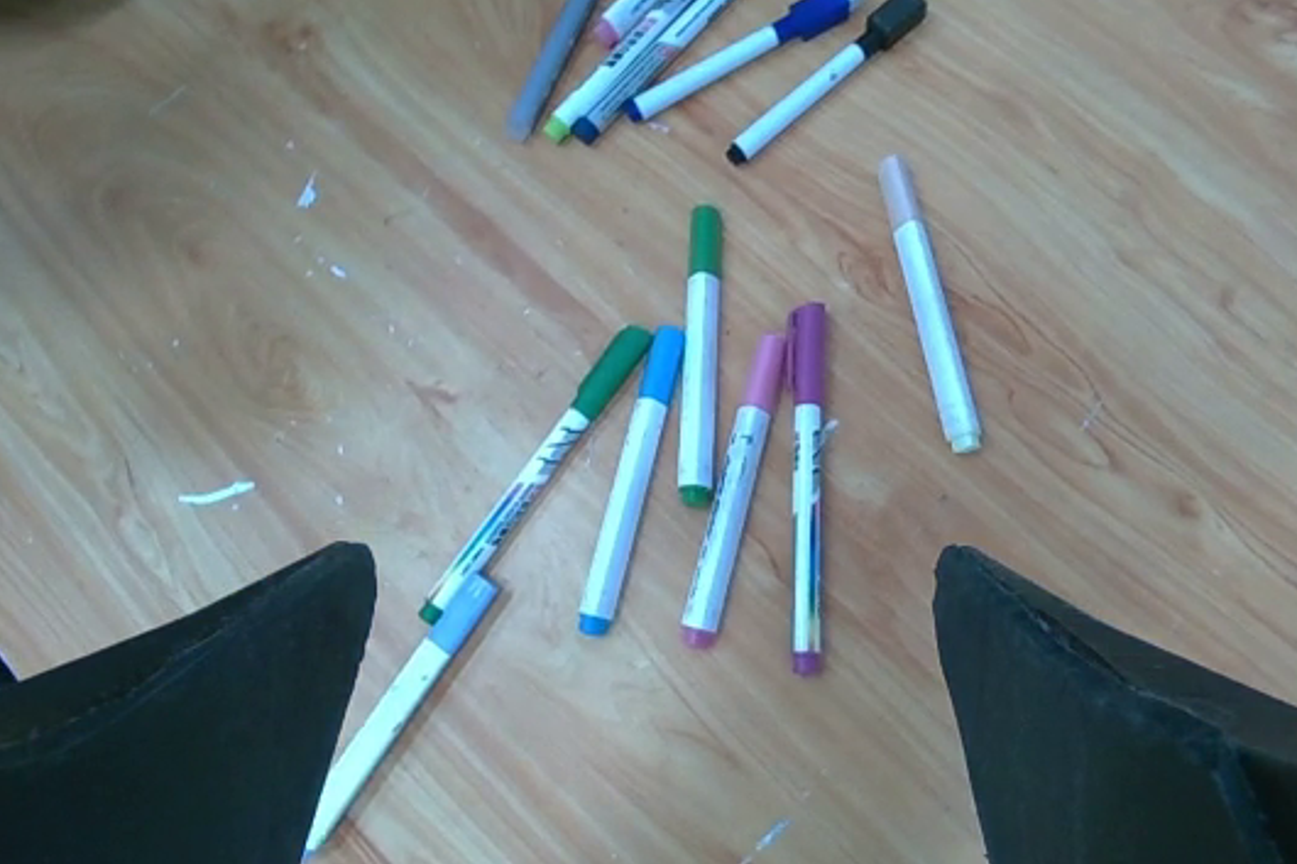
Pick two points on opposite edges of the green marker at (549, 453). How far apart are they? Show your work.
True size ≈ 14.0 cm
Edge pixels: (425, 620), (642, 329)
Apparent size = √((642 - 425)² + (620 - 329)²) = 363 px
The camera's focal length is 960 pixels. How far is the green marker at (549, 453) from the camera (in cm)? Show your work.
Depth = focal length · true size / apparent size = 960 · 14.0 / 363 = 37.0 cm
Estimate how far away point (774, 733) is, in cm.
34.7
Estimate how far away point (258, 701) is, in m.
0.112
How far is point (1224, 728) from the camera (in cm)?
7.9
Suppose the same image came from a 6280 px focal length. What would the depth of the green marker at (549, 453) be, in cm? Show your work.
Depth = focal length · true size / apparent size = 6280 · 14.0 / 363 = 242.2 cm
